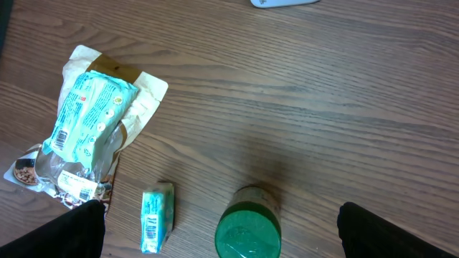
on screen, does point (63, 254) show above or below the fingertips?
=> Below
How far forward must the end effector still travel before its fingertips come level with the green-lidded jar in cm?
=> 8.9
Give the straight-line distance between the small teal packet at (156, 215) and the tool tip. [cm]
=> 21.4
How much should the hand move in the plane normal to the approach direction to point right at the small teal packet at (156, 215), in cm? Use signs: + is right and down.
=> [-8.6, 14.0]
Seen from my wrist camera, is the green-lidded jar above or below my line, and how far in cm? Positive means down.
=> 11.2
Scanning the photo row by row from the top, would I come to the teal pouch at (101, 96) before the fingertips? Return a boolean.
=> True
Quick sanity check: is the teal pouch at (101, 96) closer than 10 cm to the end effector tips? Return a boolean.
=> False
